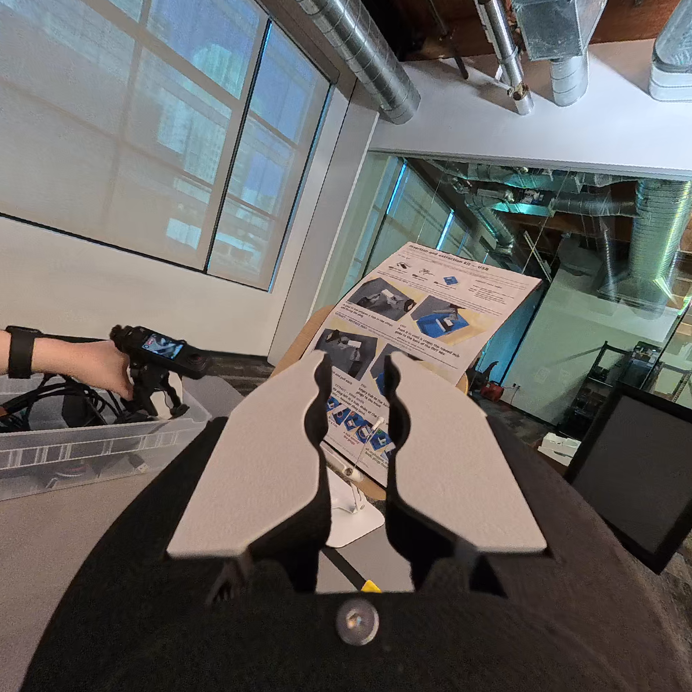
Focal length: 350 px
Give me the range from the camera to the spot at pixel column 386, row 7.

323.5 cm

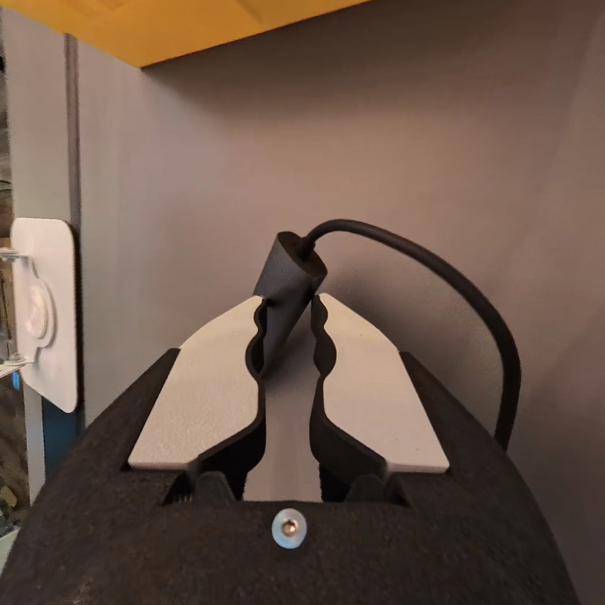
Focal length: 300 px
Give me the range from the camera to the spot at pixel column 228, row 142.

20.6 cm

